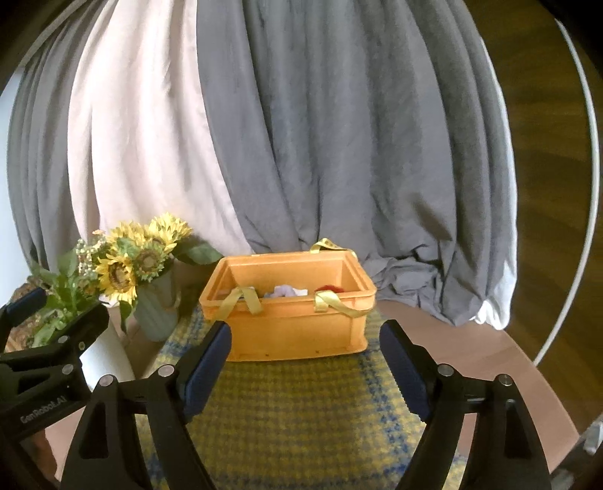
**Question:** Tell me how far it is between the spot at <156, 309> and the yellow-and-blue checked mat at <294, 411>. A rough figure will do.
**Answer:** ~332 mm

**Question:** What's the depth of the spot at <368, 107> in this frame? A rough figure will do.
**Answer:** Looks like 408 mm.

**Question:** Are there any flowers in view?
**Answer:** Yes, there are.

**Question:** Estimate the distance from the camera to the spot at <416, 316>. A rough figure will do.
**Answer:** Roughly 514 mm from the viewpoint.

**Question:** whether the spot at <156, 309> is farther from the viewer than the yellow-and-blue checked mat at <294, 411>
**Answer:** yes

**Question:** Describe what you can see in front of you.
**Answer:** An orange bin with yellow straps sits on a checked cloth, with sunflowers to its left and grey and pale pink curtains behind it.

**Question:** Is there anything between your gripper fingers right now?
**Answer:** No, the gripper isn't holding or touching anything.

